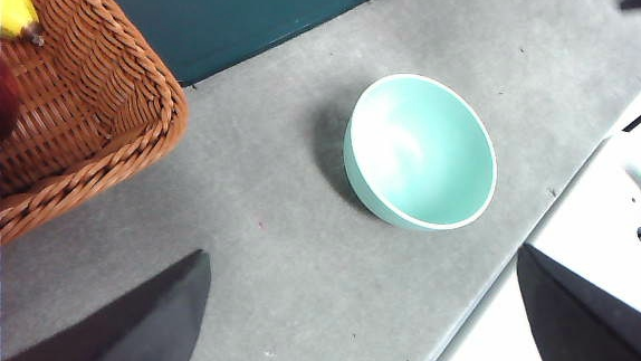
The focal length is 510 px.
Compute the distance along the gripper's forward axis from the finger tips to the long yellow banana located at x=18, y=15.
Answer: 0.188 m
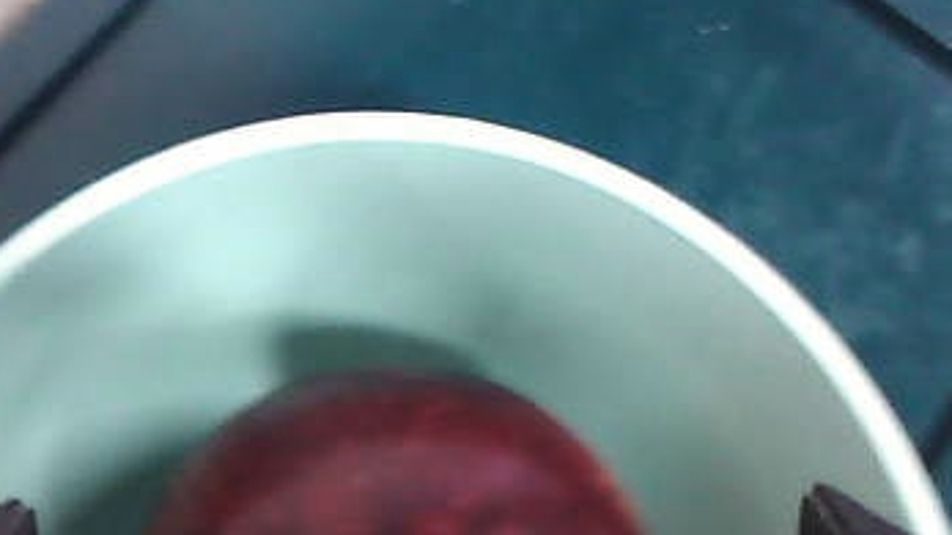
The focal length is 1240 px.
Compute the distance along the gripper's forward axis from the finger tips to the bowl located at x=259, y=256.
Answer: 0.042 m
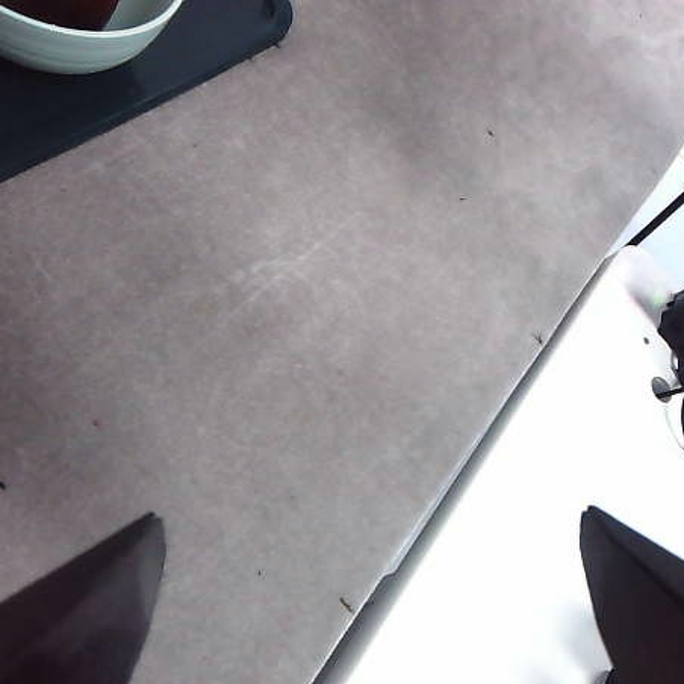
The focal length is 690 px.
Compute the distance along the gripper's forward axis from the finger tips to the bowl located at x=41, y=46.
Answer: 0.214 m
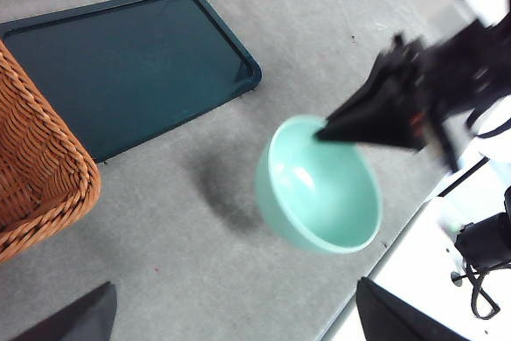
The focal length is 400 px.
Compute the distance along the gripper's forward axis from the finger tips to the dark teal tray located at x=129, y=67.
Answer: 0.335 m
